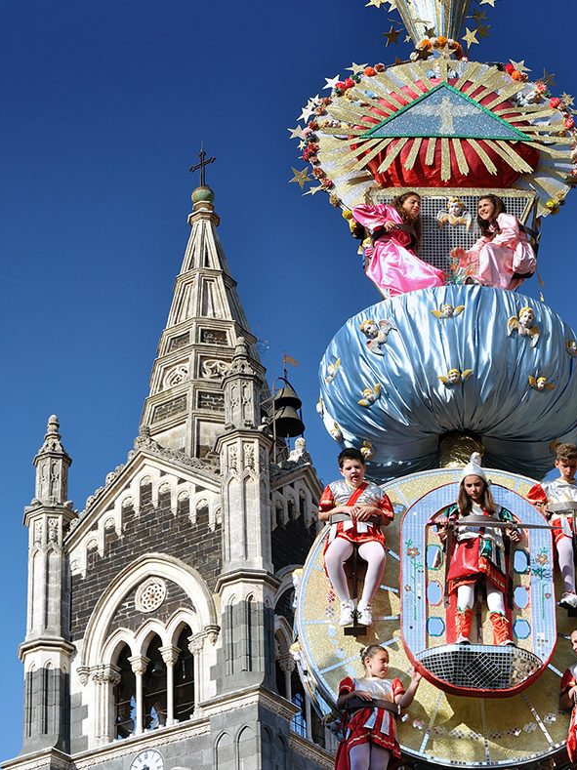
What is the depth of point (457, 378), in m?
20.172
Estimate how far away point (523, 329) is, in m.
20.406
